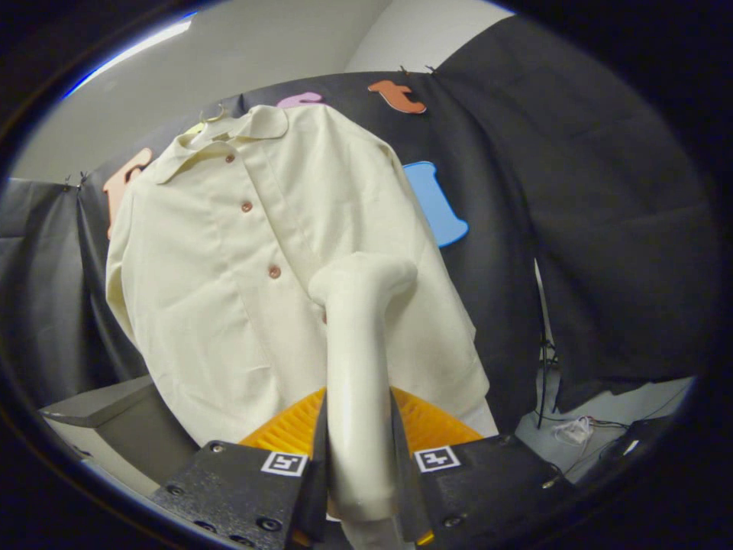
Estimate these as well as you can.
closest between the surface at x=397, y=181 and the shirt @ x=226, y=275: The shirt @ x=226, y=275.
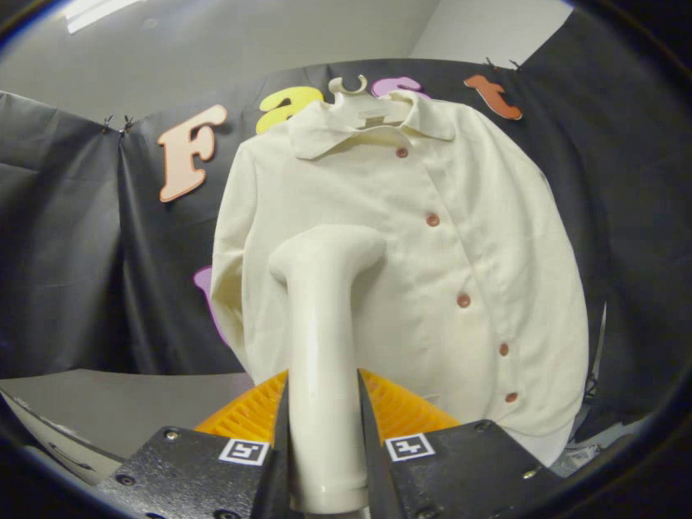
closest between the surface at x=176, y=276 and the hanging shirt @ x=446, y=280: The hanging shirt @ x=446, y=280.
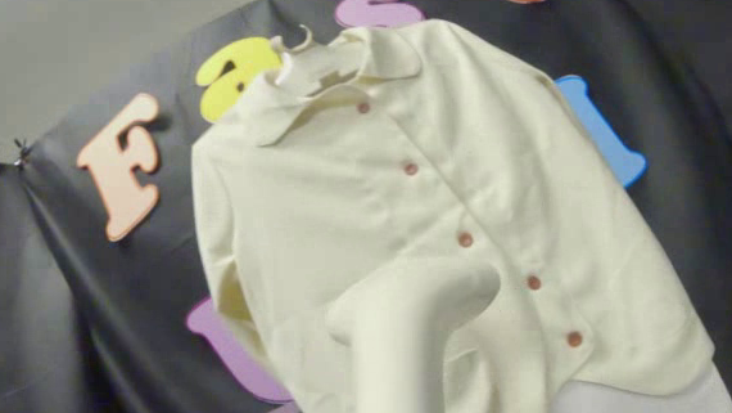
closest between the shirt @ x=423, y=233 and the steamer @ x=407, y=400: The steamer.
